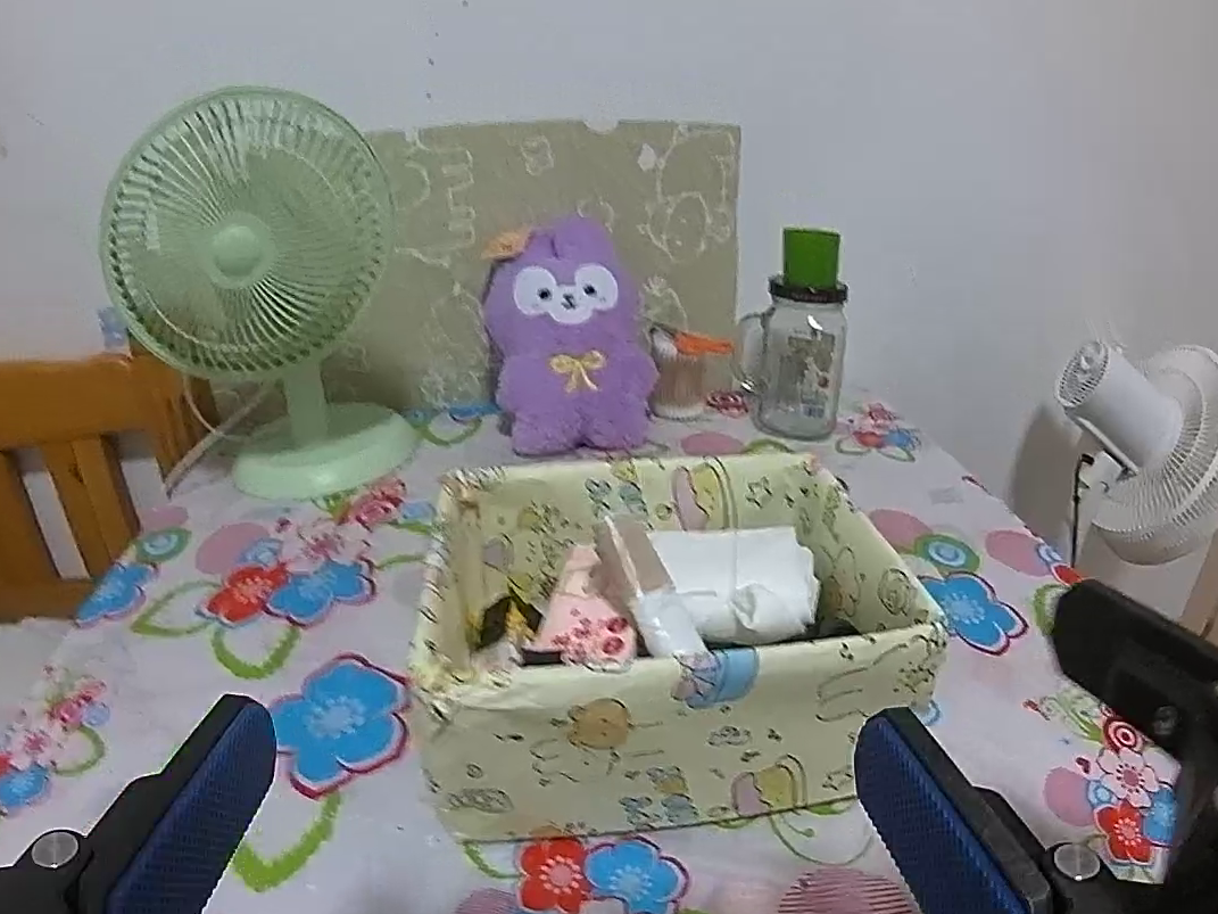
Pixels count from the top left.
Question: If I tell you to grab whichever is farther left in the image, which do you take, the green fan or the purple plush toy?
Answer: the green fan

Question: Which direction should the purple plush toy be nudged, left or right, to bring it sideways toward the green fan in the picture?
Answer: left

